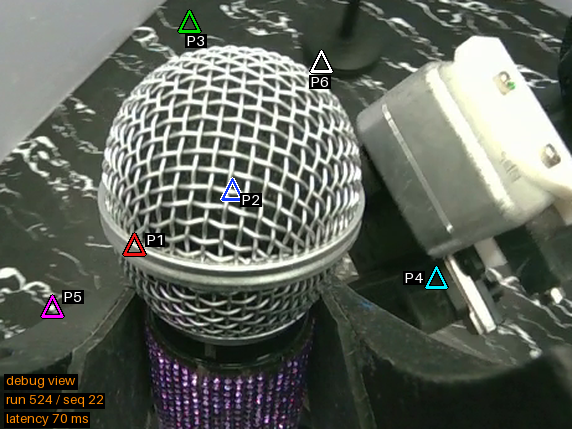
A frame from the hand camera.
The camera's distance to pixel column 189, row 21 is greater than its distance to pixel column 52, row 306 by fourteen centimetres.
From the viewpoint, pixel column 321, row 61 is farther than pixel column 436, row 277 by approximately forty-seven centimetres.
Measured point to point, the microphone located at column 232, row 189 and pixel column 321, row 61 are fifty-eight centimetres apart.
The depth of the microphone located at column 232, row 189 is eight centimetres.
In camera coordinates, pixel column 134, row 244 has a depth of eight centimetres.
